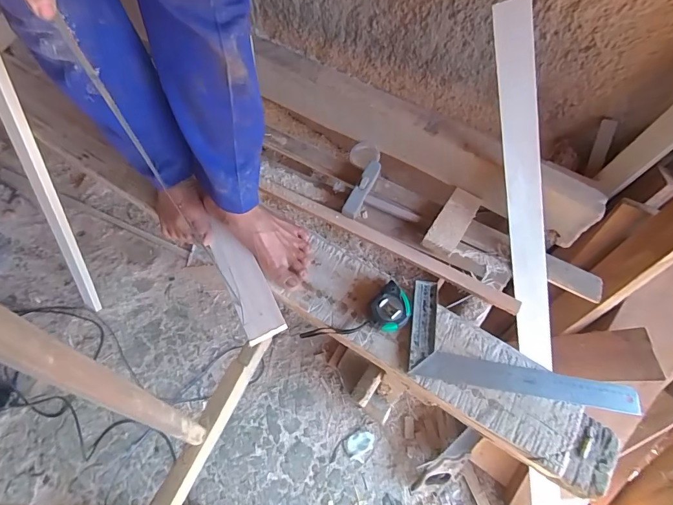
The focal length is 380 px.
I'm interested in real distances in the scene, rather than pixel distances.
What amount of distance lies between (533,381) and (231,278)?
1.689 feet

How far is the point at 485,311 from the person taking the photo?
0.791 m

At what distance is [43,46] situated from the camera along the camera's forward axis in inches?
16.62

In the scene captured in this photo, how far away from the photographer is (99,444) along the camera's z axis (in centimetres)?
114.6

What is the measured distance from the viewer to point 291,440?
1.194 metres

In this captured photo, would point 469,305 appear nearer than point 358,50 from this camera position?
Yes

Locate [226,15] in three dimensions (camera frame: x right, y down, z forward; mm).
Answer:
(-120, -257, 407)

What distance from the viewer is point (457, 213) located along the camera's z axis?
837 millimetres

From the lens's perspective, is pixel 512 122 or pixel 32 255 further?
pixel 32 255

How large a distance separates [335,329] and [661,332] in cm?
76.1

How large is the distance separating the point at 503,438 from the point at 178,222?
2.102 feet

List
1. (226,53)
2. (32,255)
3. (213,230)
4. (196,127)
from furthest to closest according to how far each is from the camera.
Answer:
(32,255) > (213,230) > (196,127) > (226,53)

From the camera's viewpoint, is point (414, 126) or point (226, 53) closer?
point (226, 53)

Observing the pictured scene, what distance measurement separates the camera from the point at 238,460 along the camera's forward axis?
45.80 inches

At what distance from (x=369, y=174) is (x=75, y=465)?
119.2 cm

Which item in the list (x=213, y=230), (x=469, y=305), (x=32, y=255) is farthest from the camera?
(x=32, y=255)

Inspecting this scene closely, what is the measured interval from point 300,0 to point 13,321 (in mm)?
1052

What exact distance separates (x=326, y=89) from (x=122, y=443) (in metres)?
1.170

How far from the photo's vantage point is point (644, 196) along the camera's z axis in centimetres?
82.7

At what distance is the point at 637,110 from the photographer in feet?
2.655

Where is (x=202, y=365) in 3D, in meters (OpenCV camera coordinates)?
(-0.449, 0.375, 1.284)

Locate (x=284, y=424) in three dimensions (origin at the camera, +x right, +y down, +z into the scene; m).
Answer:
(-0.165, 0.536, 1.211)

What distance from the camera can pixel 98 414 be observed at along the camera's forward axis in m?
1.172
